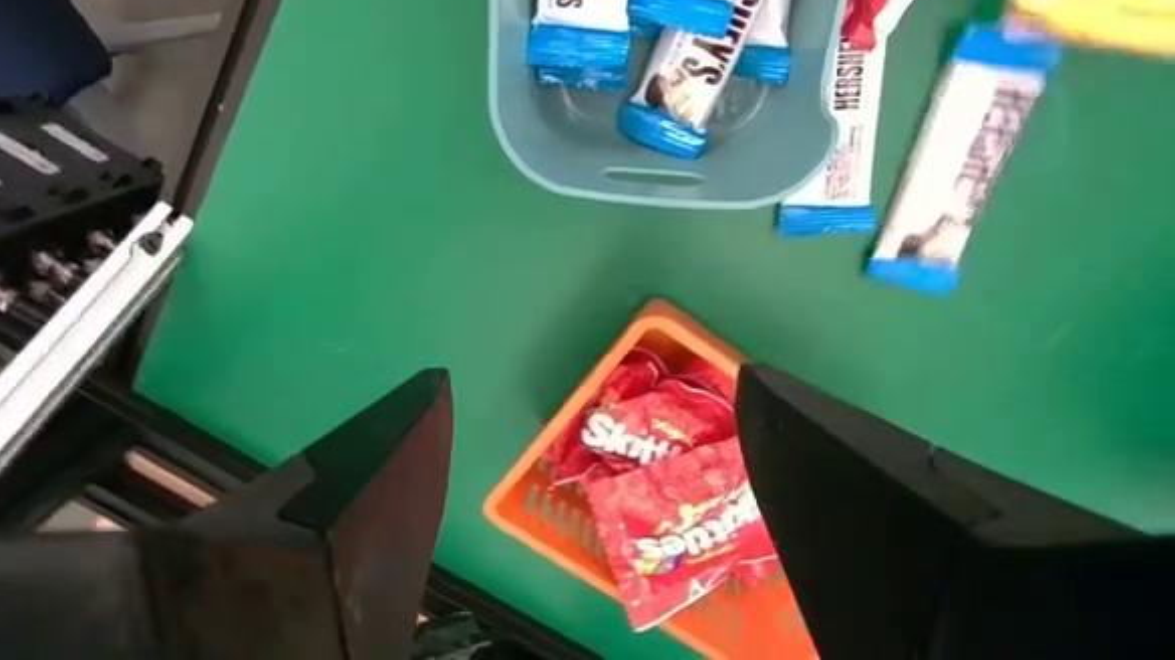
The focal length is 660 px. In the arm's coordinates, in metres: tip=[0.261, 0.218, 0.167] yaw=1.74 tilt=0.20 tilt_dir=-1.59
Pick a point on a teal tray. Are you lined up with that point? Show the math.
Teal tray: at (582, 145)
Spot straight below the gripper: (635, 213)
Error right in the image ≈ -0.018 m
Error up in the image ≈ 0.029 m
Image right, in the arm's axes = (cos(yaw), sin(yaw)) = (cos(1.74), sin(1.74)) = (-0.168, 0.986)
Image up, in the arm's axes = (-sin(yaw), cos(yaw)) = (-0.986, -0.168)
Move = error right * image right + error up * image up = -0.018 * (-0.168, 0.986) + 0.029 * (-0.986, -0.168) = (-0.026, -0.023) m
New position = tip + move = (0.261, 0.218) + (-0.026, -0.023) = (0.235, 0.195) m
Distance to move = sqrt((-0.026)^2 + (-0.023)^2) = 0.035 m
Lined up (within 0.02 m)? 0.035 >= 0.02, so no
